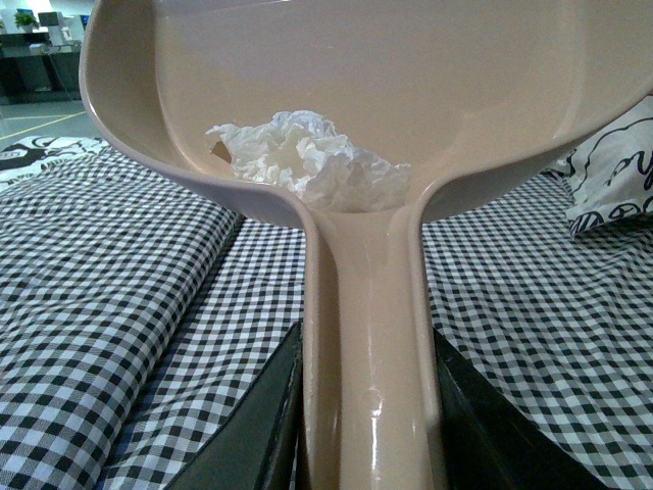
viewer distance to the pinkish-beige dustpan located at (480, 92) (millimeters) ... 176
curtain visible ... 0
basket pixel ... No basket in this image
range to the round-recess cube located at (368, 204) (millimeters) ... Can't see any round-recess cube
